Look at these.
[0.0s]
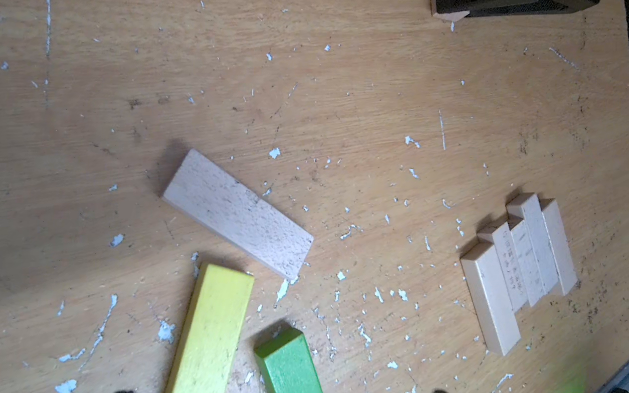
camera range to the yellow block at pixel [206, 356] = 16.8 cm
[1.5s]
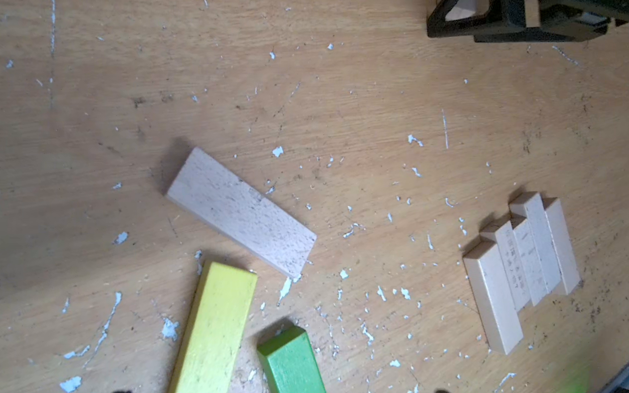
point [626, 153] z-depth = 50.1 cm
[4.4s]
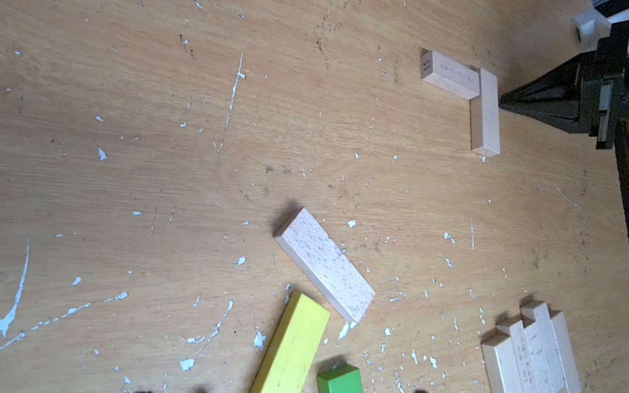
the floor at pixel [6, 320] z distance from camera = 14.9 cm
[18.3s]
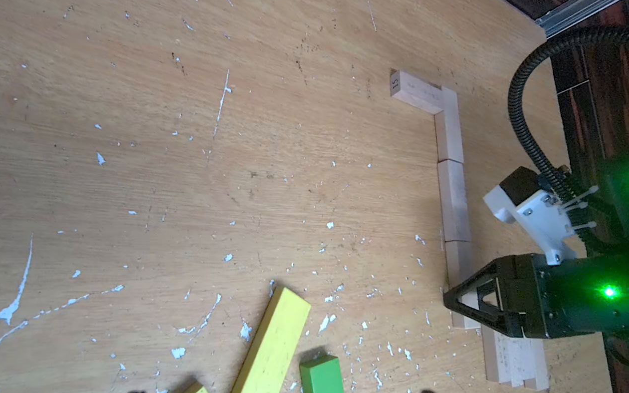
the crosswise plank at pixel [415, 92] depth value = 41.3 cm
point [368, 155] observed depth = 36.3 cm
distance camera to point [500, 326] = 31.9 cm
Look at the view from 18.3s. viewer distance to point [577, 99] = 73.7 cm
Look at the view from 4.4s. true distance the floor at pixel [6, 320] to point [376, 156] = 28.7 cm
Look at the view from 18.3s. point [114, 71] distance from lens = 22.4 cm
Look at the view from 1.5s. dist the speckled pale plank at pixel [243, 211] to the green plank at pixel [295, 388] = 10.4 cm
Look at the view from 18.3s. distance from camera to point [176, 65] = 25.4 cm
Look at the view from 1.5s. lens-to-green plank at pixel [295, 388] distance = 19.5 cm
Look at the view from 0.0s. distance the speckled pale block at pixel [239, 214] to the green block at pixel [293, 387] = 10.2 cm
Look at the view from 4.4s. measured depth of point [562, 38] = 59.2 cm
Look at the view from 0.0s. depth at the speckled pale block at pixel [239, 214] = 18.5 cm
